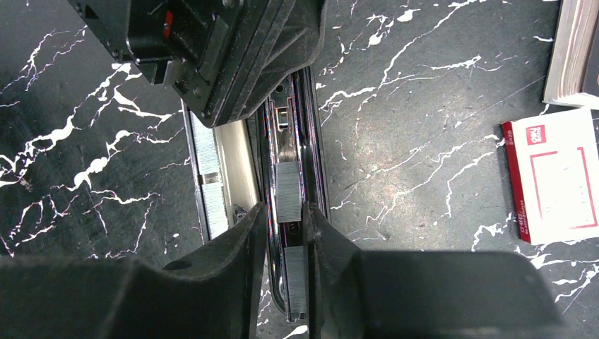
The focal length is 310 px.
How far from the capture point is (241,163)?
0.183 meters

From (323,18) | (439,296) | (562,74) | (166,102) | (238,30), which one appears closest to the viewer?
(439,296)

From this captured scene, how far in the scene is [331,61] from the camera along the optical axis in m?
0.183

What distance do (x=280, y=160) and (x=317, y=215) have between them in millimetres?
46

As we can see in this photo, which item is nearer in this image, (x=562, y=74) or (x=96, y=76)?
(x=562, y=74)

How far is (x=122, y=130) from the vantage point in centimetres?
19.9

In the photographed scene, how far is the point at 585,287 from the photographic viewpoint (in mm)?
171

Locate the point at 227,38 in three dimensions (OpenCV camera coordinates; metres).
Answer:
(-0.019, -0.035, 0.080)

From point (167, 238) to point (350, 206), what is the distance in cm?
11.9

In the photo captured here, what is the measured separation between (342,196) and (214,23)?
0.126m

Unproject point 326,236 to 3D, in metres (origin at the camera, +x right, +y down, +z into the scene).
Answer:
(0.008, 0.020, 0.098)

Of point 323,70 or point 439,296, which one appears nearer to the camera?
point 439,296

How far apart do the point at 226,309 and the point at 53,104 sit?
0.212m

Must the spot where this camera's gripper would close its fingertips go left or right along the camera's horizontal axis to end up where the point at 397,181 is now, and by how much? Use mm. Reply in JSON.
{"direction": "right", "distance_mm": 65}

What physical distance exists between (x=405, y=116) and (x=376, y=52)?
0.041m

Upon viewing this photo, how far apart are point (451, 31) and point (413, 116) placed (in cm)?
5.3

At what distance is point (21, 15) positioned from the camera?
204 mm

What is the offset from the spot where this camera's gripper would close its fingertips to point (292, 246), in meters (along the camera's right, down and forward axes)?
(0.004, 0.021, 0.012)

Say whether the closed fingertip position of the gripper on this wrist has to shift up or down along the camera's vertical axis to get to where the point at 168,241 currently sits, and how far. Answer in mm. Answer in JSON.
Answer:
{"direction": "down", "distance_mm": 27}

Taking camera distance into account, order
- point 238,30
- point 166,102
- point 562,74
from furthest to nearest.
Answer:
point 166,102 > point 562,74 > point 238,30

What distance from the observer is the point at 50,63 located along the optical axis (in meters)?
0.203

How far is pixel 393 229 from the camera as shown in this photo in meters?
0.182

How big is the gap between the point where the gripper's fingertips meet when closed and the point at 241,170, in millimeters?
46

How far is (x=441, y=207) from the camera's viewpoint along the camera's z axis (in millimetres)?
178

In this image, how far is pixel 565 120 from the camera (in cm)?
15.9

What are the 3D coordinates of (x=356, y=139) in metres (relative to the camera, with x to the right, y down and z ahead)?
(0.033, -0.020, 0.182)

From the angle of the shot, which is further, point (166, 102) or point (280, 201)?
point (166, 102)
